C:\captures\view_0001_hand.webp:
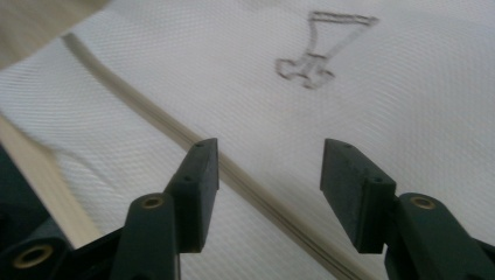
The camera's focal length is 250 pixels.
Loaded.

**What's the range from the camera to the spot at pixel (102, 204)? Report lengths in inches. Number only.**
6.4

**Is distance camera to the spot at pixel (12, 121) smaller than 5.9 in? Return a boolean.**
false

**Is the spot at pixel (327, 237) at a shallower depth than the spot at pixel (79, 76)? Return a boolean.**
true

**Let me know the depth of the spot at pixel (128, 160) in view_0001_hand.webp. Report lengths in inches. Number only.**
6.8

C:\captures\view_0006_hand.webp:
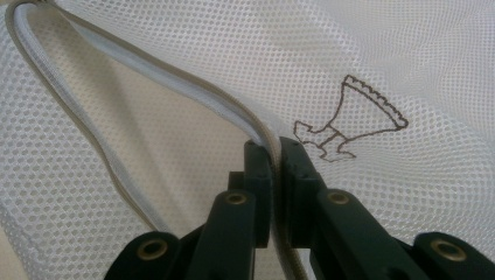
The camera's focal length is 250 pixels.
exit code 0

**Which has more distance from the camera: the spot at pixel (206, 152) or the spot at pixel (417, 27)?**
spot at pixel (417, 27)

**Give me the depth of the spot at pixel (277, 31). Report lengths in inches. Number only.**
8.3

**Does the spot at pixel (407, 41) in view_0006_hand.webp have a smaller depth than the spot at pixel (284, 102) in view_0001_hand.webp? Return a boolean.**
false

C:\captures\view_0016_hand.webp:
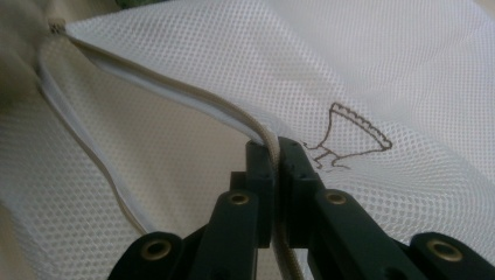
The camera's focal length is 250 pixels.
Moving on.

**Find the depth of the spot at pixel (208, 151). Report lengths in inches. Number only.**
7.1

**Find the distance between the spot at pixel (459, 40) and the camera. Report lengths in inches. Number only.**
11.1

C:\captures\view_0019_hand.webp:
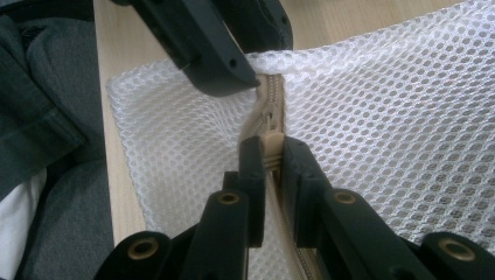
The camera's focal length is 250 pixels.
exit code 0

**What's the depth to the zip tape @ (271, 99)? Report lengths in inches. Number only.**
3.8

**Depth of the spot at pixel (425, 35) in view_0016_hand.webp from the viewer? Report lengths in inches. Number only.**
10.9

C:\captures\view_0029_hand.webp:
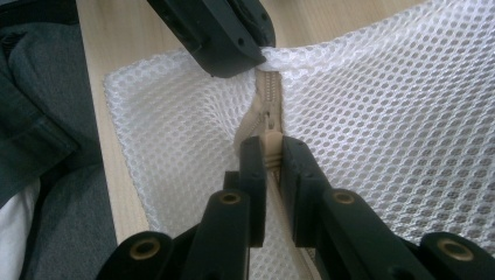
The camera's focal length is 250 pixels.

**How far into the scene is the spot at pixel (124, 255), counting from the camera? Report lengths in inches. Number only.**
2.0

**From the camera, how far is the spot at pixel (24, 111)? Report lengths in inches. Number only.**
8.9

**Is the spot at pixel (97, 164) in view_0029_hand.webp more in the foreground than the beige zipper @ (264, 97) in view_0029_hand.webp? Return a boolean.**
false

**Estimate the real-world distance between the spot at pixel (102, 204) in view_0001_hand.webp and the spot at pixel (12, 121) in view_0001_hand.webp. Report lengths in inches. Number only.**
4.3

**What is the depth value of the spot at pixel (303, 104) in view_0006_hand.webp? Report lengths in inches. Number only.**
8.0

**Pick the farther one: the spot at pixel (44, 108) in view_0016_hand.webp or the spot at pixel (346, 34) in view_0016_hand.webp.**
spot at pixel (346, 34) in view_0016_hand.webp

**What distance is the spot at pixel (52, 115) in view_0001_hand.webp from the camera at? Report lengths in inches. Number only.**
7.6

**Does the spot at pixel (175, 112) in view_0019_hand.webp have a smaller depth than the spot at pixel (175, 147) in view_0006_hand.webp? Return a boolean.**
true

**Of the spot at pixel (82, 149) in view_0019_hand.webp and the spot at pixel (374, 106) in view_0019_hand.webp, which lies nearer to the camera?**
spot at pixel (374, 106) in view_0019_hand.webp

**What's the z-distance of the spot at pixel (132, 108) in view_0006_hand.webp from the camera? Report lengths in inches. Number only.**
6.7

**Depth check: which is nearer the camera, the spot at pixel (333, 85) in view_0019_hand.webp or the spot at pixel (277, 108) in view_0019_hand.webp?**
spot at pixel (277, 108) in view_0019_hand.webp

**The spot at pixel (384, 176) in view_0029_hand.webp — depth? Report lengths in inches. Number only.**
5.3

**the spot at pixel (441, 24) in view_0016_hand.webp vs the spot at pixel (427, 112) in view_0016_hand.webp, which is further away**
spot at pixel (441, 24) in view_0016_hand.webp

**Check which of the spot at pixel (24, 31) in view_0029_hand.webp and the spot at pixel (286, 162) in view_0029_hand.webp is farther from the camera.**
spot at pixel (24, 31) in view_0029_hand.webp

